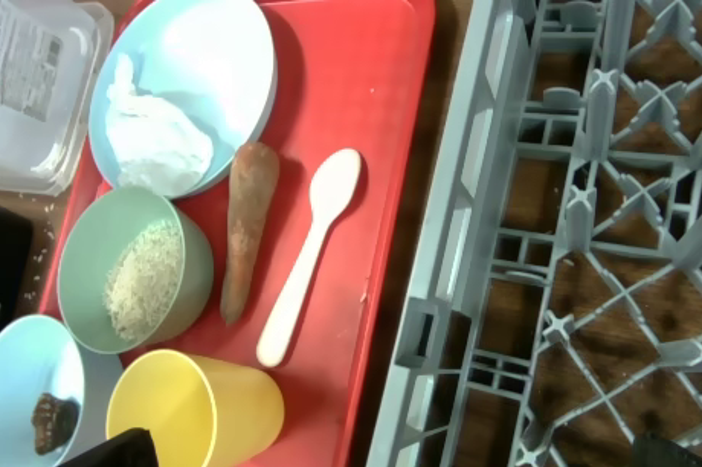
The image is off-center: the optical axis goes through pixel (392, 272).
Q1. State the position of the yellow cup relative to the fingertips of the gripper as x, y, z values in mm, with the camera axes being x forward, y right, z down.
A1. (201, -123, 31)

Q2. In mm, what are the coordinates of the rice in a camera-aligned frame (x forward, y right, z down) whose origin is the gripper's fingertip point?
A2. (277, -187, -33)

